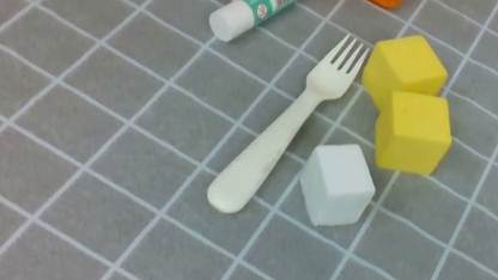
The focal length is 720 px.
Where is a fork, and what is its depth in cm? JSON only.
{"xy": [236, 184], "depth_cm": 39.1}
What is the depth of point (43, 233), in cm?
35.8
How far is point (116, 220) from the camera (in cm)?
37.2
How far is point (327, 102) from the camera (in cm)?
45.4
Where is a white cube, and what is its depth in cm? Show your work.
Location: (338, 183)
Edges: (329, 146), (346, 224)
Size in pixels = sqrt((346 - 329)**2 + (224 - 146)**2) = 80 px
Actual size ~ 4.4 cm
Depth = focal length * actual size / size in pixels = 720 * 4.4 / 80 = 39.6 cm
